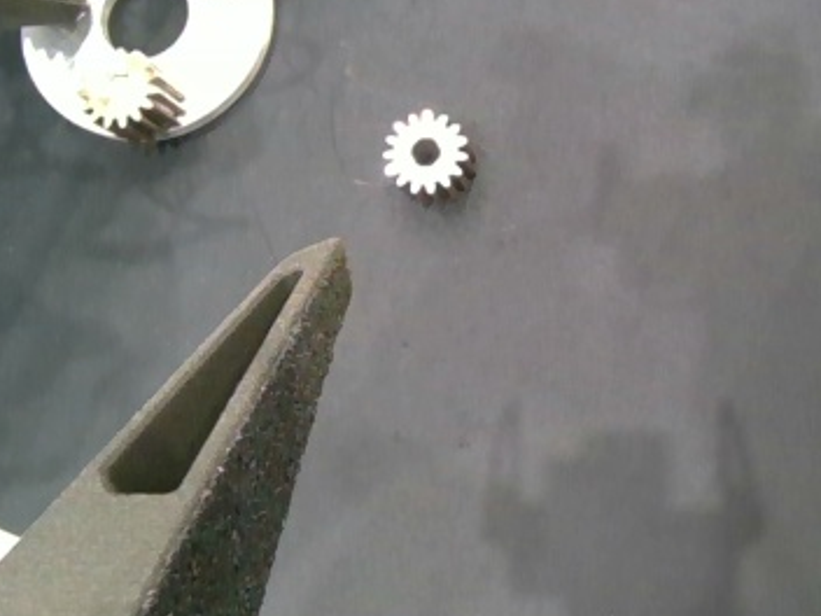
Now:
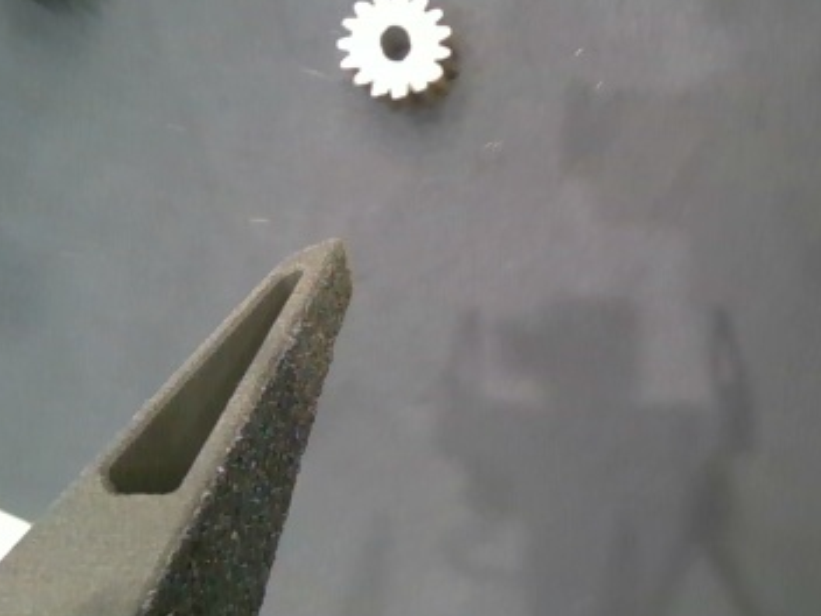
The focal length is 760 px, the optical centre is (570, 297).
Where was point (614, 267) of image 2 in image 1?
[615, 319]
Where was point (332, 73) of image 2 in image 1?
[376, 181]
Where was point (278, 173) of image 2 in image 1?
hidden
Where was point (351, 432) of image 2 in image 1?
[400, 478]
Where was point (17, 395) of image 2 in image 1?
hidden
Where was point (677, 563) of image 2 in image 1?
[693, 577]
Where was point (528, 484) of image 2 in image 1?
[555, 513]
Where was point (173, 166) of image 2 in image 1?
[249, 265]
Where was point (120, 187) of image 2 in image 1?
[206, 286]
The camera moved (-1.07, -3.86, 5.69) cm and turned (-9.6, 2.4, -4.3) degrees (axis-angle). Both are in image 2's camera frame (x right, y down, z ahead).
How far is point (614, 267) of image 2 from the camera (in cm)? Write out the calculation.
In image 1: (615, 319)
Lens distortion: small
Corrected for the turn = (615, 319) rotated by (9.6, -2.4, 4.3) degrees = (586, 193)
Disparity in y = 193 - 267 = -74 px
Pixels from centre = 193 - 297 = -104 px
Depth = (focal length * move down - pixels from centre * move ahead) / disparity = (760 * (-3.86) - (-104) * 5.69) / (-74) = (-2933.6 - (-591.76)) / (-74) = -2341.84 / (-74) = 31.6 cm
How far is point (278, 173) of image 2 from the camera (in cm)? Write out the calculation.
In image 1: hidden, so can't triangulate
Depth ~ 32.2 cm
